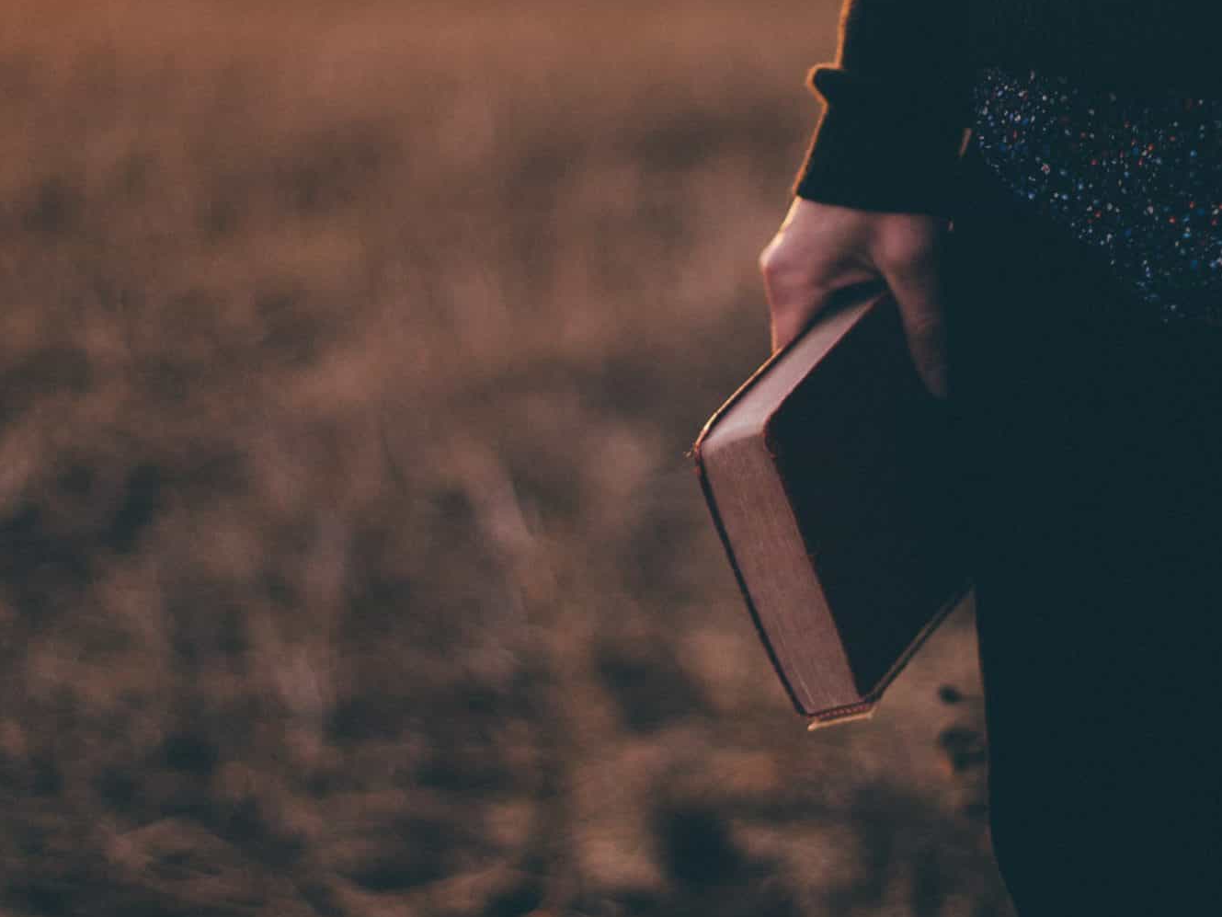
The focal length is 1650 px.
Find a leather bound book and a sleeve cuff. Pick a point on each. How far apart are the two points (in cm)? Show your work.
Leather bound book: at (837, 504), depth ≈ 75.6 cm
Sleeve cuff: at (879, 149), depth ≈ 76.2 cm
Difference across the image ≈ 16.5 cm
Depth difference = 76.2 − 75.6 = 0.6 cm
Total distance = √(difference across the image² + depth difference²) = √(16.5² + 0.6²) = 16.5 cm
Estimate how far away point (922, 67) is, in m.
0.764
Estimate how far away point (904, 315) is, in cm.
79.1
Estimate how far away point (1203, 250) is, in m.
0.636
